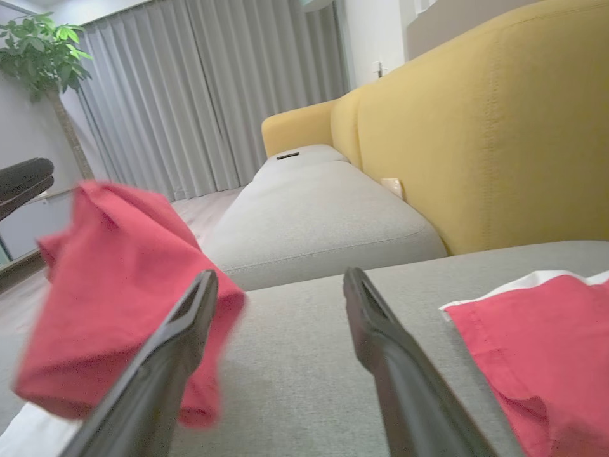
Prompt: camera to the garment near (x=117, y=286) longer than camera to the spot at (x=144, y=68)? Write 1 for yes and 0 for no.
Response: 0

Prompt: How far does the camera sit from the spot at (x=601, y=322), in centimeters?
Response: 21.2 cm

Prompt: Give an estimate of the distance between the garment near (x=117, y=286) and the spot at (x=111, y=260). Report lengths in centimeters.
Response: 1.8 cm

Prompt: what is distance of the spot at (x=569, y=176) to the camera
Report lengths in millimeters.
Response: 519 mm

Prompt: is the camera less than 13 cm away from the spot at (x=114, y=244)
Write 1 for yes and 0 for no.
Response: 0

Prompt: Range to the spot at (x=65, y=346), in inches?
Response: 5.3 in

